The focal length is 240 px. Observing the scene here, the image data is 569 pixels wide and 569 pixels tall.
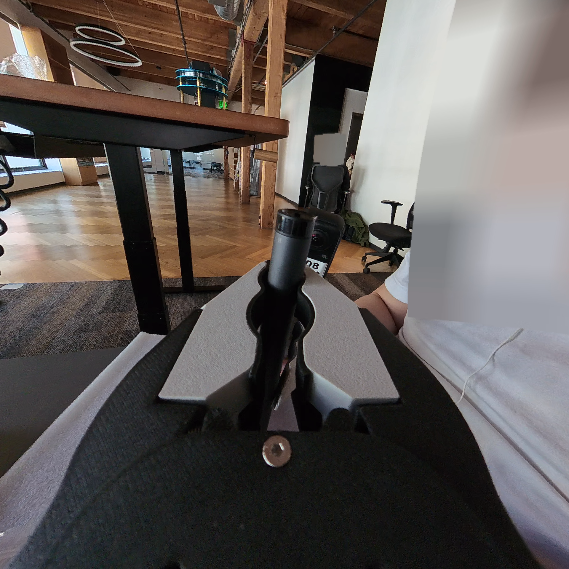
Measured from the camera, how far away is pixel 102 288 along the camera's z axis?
5.863 ft

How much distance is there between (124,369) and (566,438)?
1.487 feet

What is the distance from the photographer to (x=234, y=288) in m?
0.108

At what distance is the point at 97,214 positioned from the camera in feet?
12.031

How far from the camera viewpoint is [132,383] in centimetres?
6.8

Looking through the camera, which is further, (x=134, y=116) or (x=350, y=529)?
(x=134, y=116)

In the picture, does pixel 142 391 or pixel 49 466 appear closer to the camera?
pixel 142 391

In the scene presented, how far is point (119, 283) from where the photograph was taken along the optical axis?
188.5cm

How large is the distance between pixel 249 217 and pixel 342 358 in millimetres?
4622

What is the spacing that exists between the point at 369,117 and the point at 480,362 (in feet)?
13.401

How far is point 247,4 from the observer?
379.9 cm

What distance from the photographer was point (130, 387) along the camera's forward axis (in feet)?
0.220

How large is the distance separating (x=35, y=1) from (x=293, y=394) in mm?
7925

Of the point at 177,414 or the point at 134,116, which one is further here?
the point at 134,116

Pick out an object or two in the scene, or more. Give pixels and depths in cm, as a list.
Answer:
- herringbone timber floor (77, 231): 288.3 cm
- black office chair (389, 234): 235.5 cm

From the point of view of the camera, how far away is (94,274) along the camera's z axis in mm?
1969

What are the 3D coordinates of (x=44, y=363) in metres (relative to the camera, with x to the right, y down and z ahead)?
(-0.315, 0.104, 0.313)

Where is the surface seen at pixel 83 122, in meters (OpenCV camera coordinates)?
(-0.404, -0.325, 0.479)
